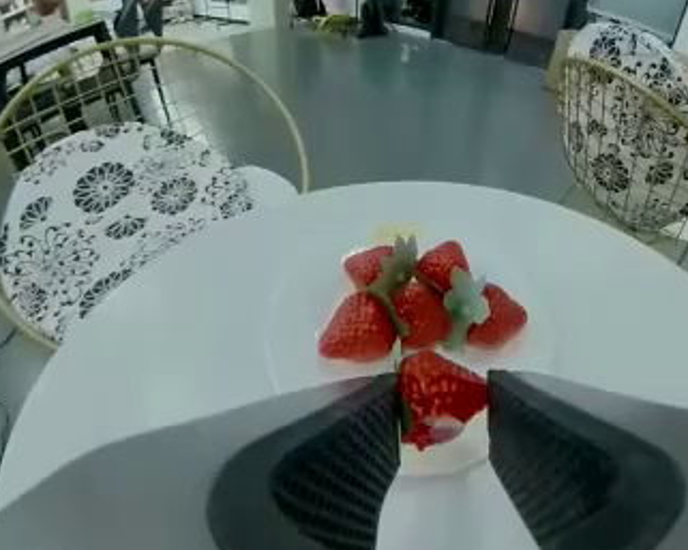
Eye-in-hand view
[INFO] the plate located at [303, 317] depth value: 0.183 meters
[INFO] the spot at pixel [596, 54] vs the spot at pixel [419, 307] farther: the spot at pixel [596, 54]
